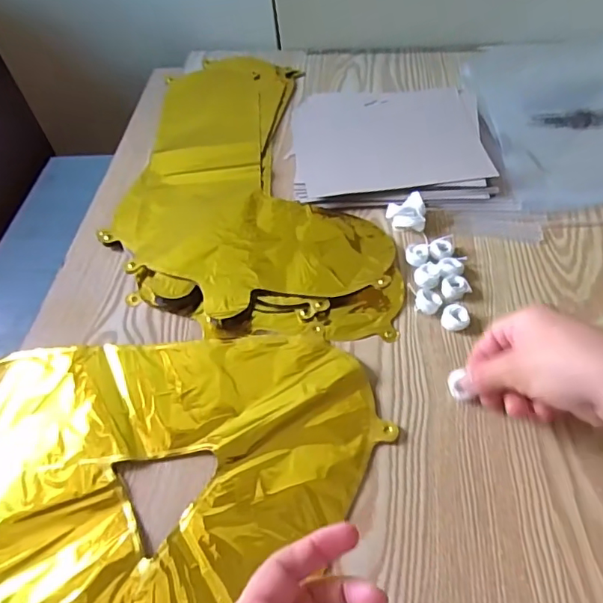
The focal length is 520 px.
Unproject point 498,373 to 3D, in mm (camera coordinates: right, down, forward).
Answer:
(131, 48, 344)

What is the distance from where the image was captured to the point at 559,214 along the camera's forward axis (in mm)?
500

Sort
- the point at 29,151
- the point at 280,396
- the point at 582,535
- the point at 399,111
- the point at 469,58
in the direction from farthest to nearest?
the point at 29,151 → the point at 469,58 → the point at 399,111 → the point at 280,396 → the point at 582,535

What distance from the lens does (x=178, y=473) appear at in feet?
1.22

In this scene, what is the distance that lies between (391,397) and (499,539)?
0.385 ft

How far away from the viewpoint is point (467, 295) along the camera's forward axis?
1.470ft

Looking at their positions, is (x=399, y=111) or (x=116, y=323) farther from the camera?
(x=399, y=111)

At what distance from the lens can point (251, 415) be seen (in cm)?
39.1

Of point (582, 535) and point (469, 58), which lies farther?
point (469, 58)

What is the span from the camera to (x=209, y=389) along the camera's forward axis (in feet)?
1.35

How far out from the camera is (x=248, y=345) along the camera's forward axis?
1.425 ft

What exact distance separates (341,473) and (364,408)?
0.05m

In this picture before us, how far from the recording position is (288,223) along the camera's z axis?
1.680 ft

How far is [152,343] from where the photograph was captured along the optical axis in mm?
449

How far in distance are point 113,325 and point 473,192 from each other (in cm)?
37.1

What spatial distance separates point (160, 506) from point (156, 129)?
1.497 ft

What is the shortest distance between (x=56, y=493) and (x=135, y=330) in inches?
5.80

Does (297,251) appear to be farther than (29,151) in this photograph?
No

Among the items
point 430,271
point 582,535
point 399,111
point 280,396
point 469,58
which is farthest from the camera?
point 469,58

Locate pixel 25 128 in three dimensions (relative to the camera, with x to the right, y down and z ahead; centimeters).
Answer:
(-51.4, -32.3, 96.4)

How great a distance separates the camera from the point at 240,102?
669 millimetres

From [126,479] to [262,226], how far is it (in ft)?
0.85

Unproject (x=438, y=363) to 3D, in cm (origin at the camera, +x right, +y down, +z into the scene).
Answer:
(10.9, 4.9, 40.9)
